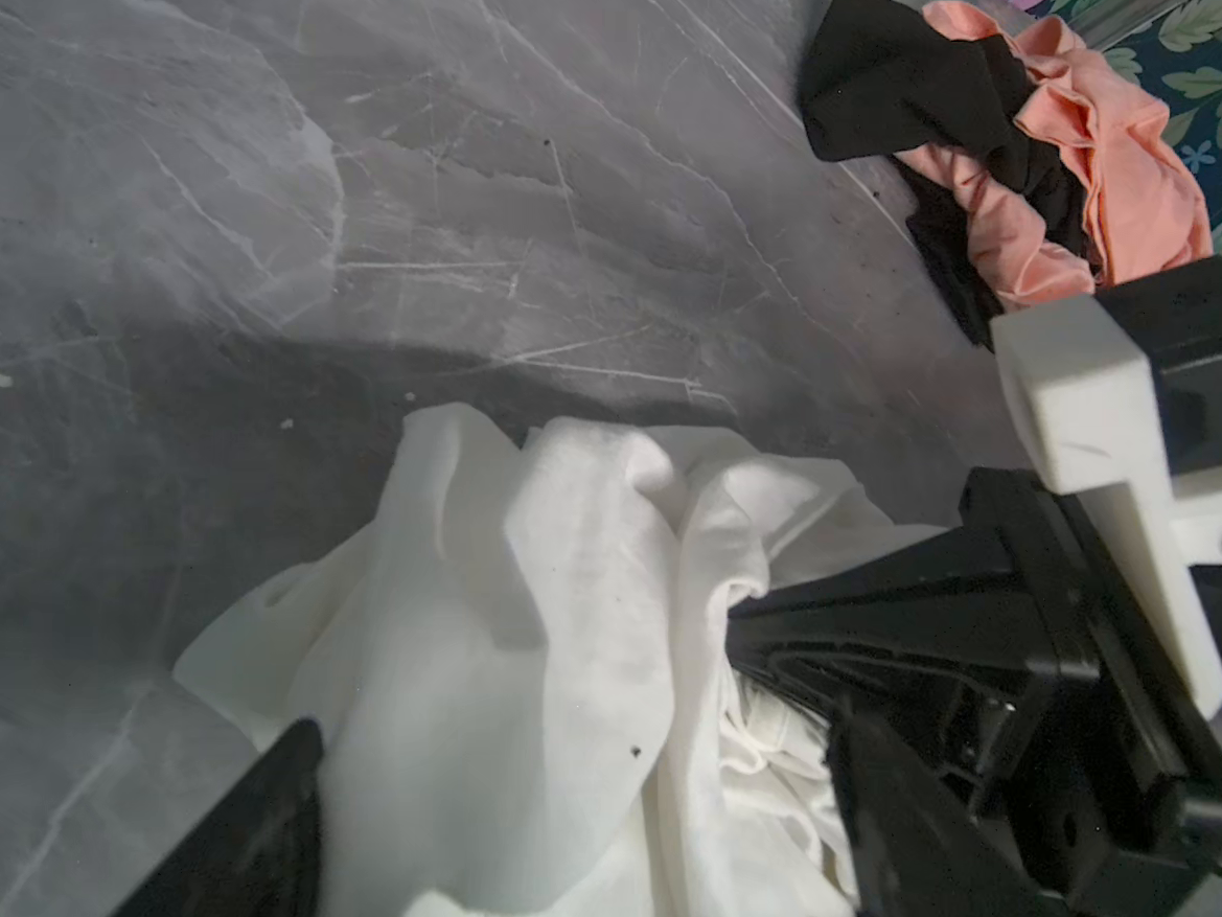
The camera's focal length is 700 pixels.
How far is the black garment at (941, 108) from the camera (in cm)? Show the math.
Actual size: about 15.2 cm
Opposite edges: (804, 57), (1059, 153)
Size in pixels = sqrt((1059 - 804)^2 + (153 - 57)^2) = 272 px
Distance = focal length * actual size / size in pixels = 700 * 15.2 / 272 = 39.1 cm
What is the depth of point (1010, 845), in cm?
17.8
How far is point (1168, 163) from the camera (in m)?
0.464
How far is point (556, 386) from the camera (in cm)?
26.8
